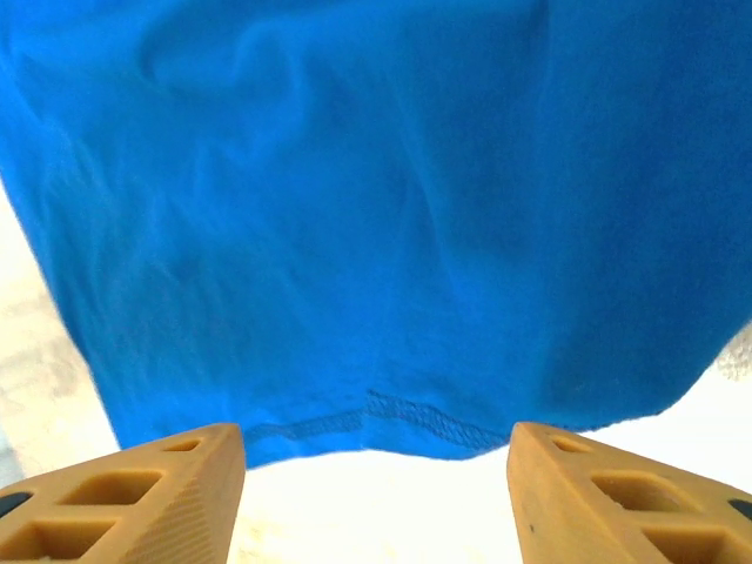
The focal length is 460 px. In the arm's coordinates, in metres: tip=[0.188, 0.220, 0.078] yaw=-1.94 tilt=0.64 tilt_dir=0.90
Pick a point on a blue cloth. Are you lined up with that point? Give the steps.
Blue cloth: at (401, 226)
Where the gripper would land if it went straight down: (499, 338)
Gap right in the image ≈ -0.036 m
Gap up in the image ≈ 0.031 m
Image right, in the arm's axes = (cos(yaw), sin(yaw)) = (cos(-1.94), sin(-1.94)) = (-0.361, -0.933)
Image up, in the arm's axes = (-sin(yaw), cos(yaw)) = (0.933, -0.361)
Move = gap right · image right + gap up · image up = -0.036 · (-0.361, -0.933) + 0.031 · (0.933, -0.361) = (0.042, 0.022) m
Target = tip + move = (0.188, 0.220) + (0.042, 0.022) = (0.230, 0.242) m
Distance to move = √(0.042² + 0.022²) = 0.047 m
Lined up (within 0.02 m)? 0.047 ≥ 0.02, so no
